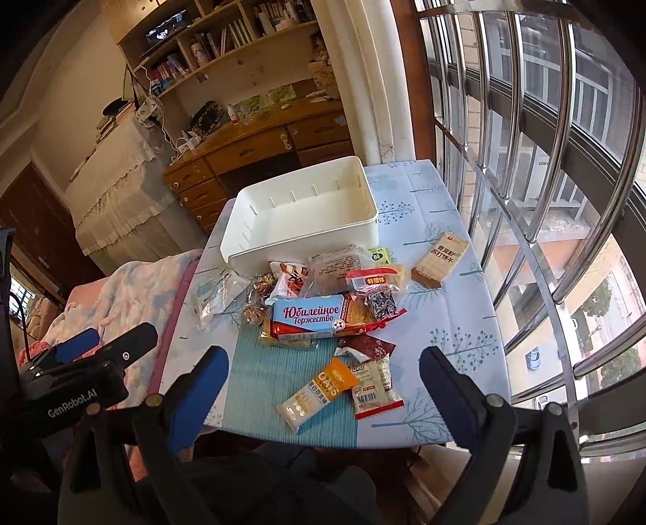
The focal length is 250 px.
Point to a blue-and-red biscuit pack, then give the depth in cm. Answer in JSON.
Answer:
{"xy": [319, 317], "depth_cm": 35.5}

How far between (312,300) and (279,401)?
17.3 centimetres

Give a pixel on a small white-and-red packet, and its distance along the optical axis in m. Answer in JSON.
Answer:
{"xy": [376, 388], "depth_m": 0.311}

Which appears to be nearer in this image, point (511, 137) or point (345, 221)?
point (511, 137)

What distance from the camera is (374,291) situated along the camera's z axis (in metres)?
0.35

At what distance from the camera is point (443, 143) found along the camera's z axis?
72.3 cm

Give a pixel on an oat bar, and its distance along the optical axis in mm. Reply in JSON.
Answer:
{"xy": [317, 394], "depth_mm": 319}

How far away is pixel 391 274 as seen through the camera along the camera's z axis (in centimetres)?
37.3

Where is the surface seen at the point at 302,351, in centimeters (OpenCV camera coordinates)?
(-3.6, 12.1, 39.6)

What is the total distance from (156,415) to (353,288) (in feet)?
1.01

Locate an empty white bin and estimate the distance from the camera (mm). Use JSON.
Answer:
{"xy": [299, 214], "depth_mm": 601}

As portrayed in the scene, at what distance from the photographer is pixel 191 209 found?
1.43 m

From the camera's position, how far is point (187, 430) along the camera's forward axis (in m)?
0.07

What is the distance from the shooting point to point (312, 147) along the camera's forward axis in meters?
1.08

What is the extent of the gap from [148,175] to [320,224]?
1.36 m

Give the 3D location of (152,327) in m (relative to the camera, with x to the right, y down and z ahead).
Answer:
(-0.119, 0.034, 0.139)

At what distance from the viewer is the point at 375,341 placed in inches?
14.51

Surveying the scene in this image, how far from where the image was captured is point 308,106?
102.5cm

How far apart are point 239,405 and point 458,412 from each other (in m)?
0.39

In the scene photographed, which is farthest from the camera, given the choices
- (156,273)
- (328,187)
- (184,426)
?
(156,273)

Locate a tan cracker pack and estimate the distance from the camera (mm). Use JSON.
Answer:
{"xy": [442, 257], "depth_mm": 405}

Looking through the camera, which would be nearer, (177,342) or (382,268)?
(382,268)
